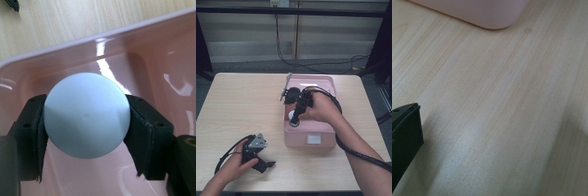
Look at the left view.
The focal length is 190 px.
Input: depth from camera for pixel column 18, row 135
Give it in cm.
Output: 6.9 centimetres
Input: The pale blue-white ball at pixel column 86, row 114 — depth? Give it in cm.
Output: 8.6 centimetres
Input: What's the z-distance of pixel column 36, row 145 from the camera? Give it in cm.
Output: 7.3 centimetres
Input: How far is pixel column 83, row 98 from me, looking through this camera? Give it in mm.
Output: 87 millimetres
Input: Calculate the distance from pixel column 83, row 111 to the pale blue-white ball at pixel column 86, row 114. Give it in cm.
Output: 0.2 centimetres
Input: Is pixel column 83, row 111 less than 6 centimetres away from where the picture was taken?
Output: Nope
